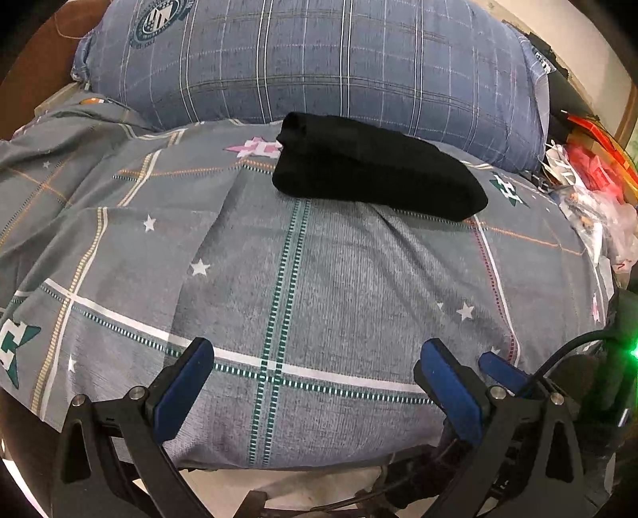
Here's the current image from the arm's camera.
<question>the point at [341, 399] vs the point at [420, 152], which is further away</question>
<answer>the point at [420, 152]</answer>
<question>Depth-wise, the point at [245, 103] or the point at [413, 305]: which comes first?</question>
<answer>the point at [413, 305]</answer>
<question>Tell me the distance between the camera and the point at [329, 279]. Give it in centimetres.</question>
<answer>19.7 centimetres</answer>
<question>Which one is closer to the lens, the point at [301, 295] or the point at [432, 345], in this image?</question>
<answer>the point at [432, 345]</answer>
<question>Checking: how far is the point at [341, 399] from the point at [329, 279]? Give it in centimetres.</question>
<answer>9.4 centimetres</answer>
